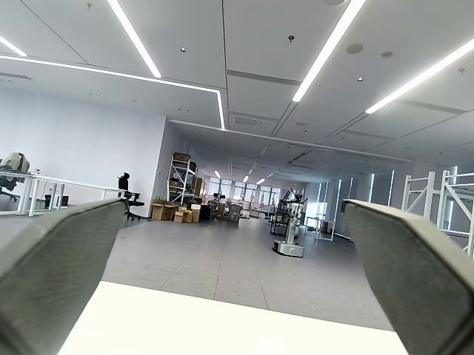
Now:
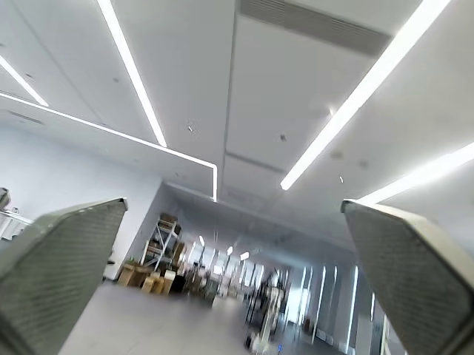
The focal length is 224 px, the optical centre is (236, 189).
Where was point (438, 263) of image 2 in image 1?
on the gripper
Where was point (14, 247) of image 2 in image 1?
on the gripper
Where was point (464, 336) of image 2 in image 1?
on the gripper
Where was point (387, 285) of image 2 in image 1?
on the gripper
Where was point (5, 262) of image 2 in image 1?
on the gripper
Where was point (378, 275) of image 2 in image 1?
on the gripper
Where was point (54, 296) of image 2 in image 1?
on the gripper
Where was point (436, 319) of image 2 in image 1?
on the gripper
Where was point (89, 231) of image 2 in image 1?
on the gripper
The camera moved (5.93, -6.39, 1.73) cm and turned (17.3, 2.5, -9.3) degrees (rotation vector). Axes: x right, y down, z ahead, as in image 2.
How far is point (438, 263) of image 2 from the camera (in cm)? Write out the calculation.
Same point in image 1: it moves with the camera, so can't triangulate
Depth ≈ 5.1 cm
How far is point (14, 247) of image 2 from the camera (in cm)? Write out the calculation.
Same point in image 1: it moves with the camera, so can't triangulate
Depth ≈ 5.0 cm
